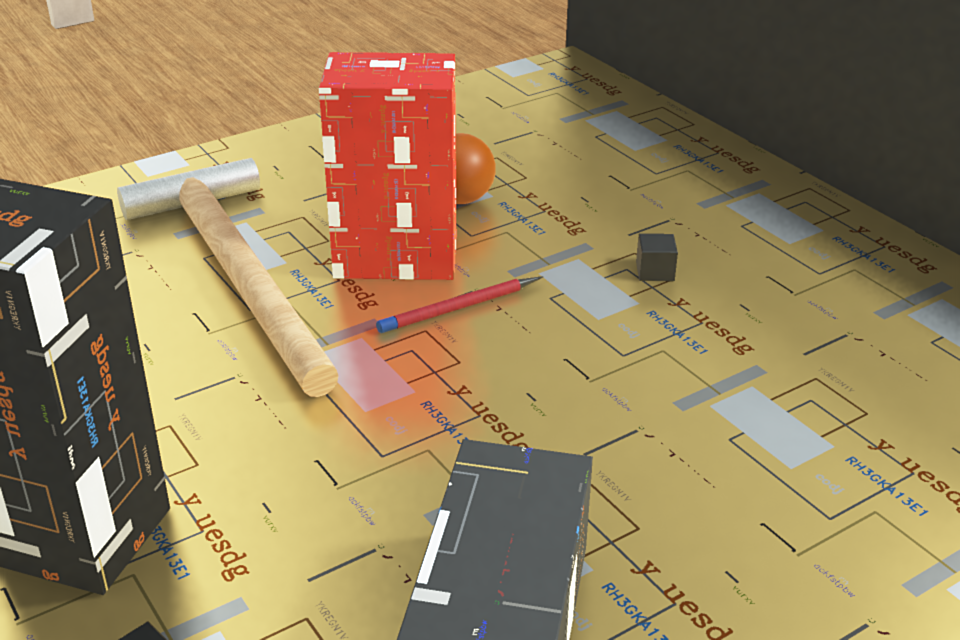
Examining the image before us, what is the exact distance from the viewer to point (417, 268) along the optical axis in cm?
90.8

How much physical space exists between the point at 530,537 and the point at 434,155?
34.2cm

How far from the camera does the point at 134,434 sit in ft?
2.159

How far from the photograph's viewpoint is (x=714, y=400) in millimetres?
798

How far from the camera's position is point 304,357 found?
794 millimetres

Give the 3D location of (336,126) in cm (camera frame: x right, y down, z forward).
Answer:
(-9.8, -13.2, 84.3)

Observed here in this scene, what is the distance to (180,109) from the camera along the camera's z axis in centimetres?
317.4

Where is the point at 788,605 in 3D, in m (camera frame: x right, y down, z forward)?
(0.164, 0.152, 0.656)

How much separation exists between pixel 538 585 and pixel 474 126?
2.061ft

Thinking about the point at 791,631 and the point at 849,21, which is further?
the point at 849,21

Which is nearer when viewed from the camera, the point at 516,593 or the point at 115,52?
the point at 516,593

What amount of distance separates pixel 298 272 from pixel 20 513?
1.077 ft

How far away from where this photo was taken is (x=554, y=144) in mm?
1096

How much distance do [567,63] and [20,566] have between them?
0.773 m

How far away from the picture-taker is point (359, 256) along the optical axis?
0.903m

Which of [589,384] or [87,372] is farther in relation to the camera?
[589,384]

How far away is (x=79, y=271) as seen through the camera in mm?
581

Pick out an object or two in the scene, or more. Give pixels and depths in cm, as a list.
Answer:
- pen [453,304]: 87.5 cm
- box [390,164]: 86.0 cm
